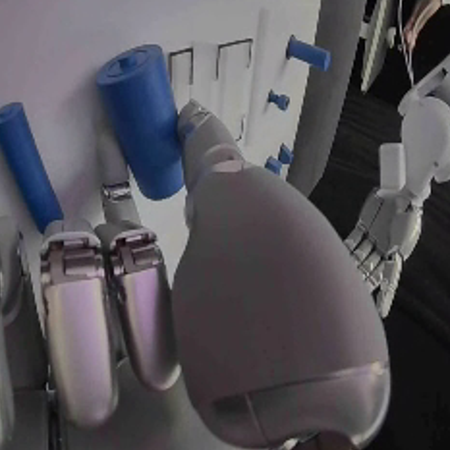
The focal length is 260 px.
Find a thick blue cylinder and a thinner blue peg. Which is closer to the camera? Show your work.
Thick blue cylinder: at (141, 116), depth: about 11.7 cm
Thinner blue peg: at (28, 167), depth: about 9.7 cm
Comparison: 9.7 < 11.7
Closer: thinner blue peg
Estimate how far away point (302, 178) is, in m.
0.545
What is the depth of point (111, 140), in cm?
13.4
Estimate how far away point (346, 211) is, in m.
1.175
